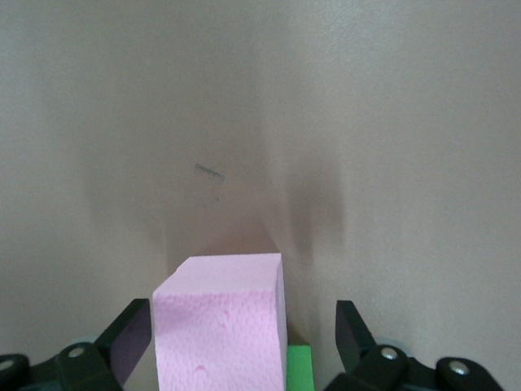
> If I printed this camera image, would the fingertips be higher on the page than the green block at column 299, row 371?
yes
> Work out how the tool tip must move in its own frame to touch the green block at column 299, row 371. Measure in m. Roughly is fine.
right by 0.03 m; down by 0.04 m; forward by 0.02 m
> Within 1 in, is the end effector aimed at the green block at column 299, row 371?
no
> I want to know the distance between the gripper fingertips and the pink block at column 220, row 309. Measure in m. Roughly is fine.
roughly 0.03 m
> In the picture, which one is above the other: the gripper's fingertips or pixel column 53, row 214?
pixel column 53, row 214
